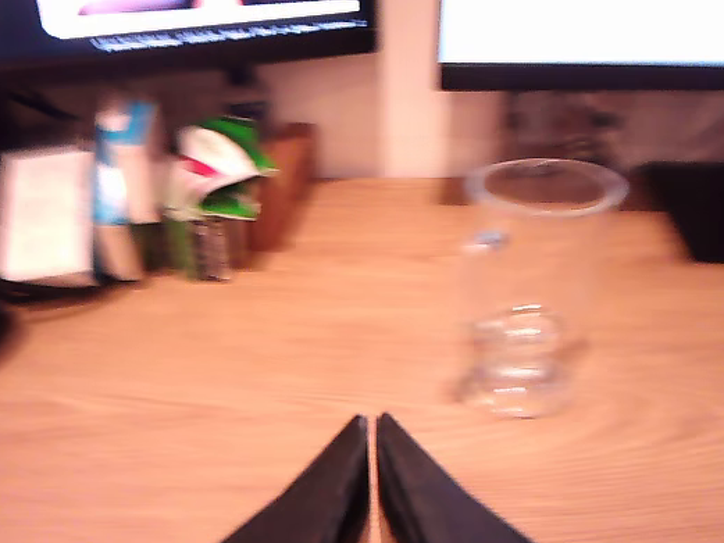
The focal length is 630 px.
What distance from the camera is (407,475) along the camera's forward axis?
0.100 metres

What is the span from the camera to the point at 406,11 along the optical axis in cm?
53.7

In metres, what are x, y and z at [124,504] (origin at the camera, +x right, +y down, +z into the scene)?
(-0.103, 0.101, 0.268)

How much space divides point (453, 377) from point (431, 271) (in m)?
0.119

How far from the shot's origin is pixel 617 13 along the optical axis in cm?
43.8

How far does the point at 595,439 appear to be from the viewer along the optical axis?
298 mm

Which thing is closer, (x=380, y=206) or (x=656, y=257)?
(x=656, y=257)

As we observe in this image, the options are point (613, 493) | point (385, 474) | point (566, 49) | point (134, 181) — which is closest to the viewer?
point (385, 474)

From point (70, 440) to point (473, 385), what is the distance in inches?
8.08

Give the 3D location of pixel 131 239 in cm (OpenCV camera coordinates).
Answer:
(-15.5, -2.1, 42.3)

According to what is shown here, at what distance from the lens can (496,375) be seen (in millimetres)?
341

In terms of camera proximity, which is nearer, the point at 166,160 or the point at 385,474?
the point at 385,474

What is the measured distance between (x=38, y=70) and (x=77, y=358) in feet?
0.704

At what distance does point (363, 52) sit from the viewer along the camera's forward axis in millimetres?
520

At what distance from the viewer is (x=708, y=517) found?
0.259 metres

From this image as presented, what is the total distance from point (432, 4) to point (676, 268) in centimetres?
28.5

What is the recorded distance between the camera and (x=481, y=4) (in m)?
0.449

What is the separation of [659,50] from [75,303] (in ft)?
1.412

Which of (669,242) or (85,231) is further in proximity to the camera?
(669,242)

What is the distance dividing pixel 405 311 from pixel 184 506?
184 mm

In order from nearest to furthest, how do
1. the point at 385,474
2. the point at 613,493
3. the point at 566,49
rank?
1. the point at 385,474
2. the point at 613,493
3. the point at 566,49

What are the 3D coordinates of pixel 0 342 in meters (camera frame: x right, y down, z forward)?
(-0.213, 0.042, 0.370)

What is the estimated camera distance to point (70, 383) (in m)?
0.342
